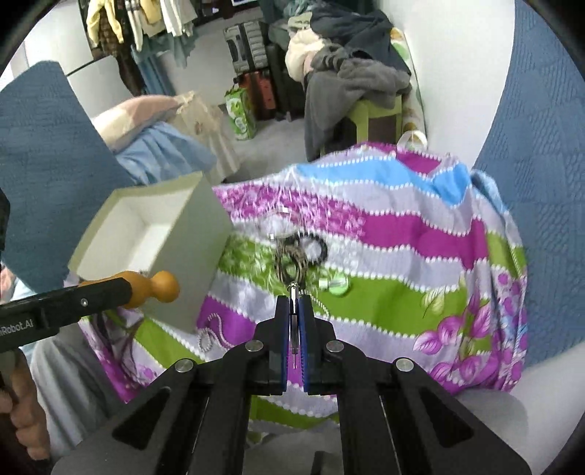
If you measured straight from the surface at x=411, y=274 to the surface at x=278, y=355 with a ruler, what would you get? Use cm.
23.4 cm
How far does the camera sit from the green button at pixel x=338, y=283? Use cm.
26.2 cm
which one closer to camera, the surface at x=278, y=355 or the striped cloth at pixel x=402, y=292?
the surface at x=278, y=355
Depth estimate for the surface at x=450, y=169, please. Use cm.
30.4 cm
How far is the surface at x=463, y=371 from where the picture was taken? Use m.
0.159 m
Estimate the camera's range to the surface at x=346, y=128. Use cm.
70.1 cm
